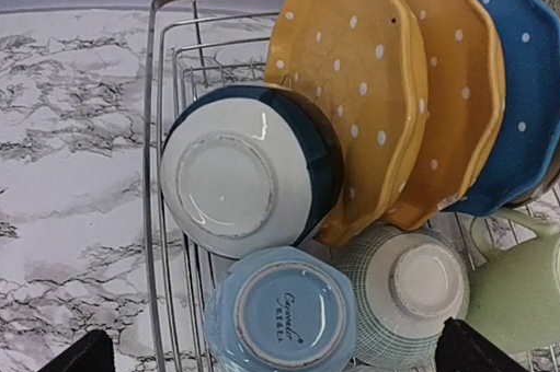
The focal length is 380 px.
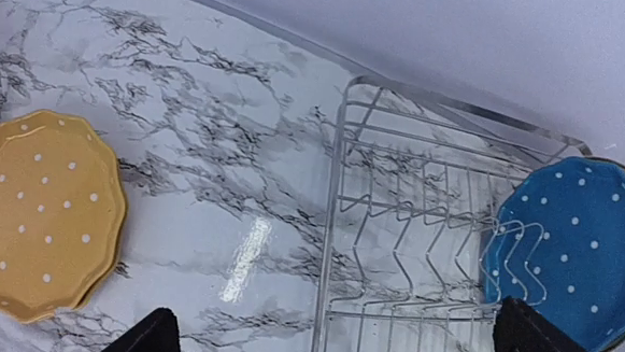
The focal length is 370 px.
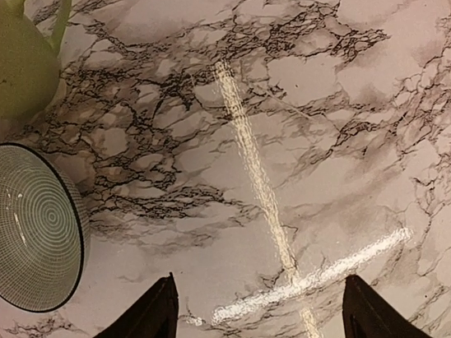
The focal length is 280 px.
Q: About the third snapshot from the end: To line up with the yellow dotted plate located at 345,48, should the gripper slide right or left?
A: right
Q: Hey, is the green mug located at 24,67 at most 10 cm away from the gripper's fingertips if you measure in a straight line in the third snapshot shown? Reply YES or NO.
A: NO
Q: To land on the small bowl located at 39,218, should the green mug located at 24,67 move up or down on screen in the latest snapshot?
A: down
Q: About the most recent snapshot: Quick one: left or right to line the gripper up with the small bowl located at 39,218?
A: left
